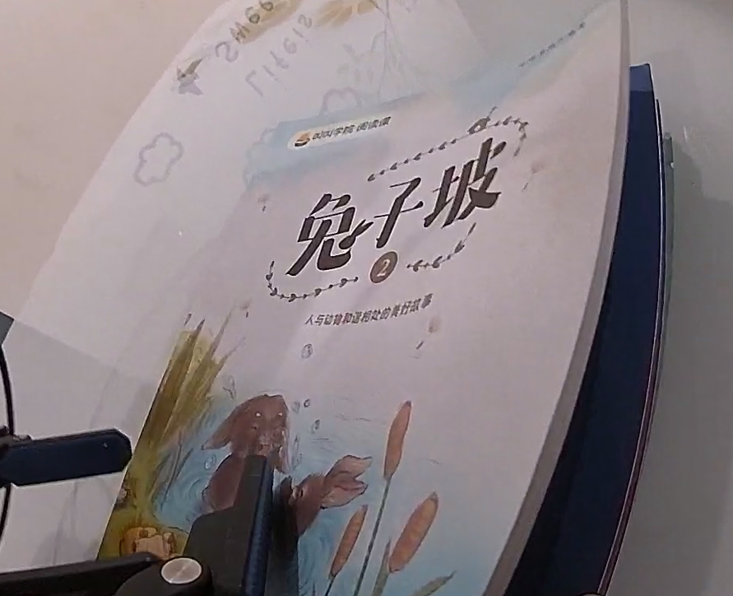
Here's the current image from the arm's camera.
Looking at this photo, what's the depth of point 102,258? Approximately 33.0 cm
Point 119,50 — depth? Approximately 115.3 cm
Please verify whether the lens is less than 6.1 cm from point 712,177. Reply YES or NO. NO
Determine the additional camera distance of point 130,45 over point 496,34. Approximately 95.2 cm
